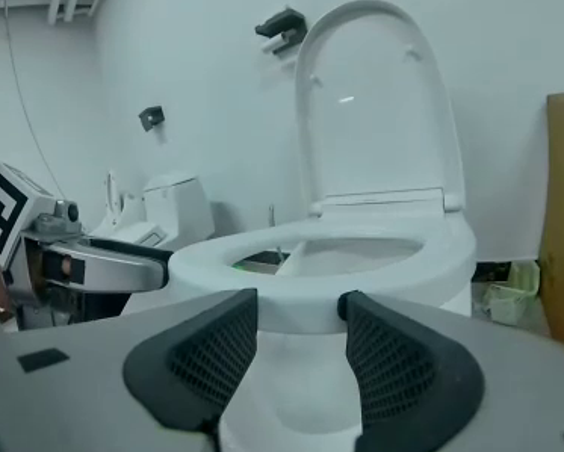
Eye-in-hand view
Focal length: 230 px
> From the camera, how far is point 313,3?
The camera is 0.574 m from point 313,3.
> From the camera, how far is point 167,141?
The camera is 1.405 m from point 167,141.
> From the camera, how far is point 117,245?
The camera is 0.239 m from point 117,245.
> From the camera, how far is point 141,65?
The camera is 1.246 m from point 141,65.
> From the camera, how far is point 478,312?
The camera is 0.630 m from point 478,312.
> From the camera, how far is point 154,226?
The camera is 0.992 m from point 154,226.
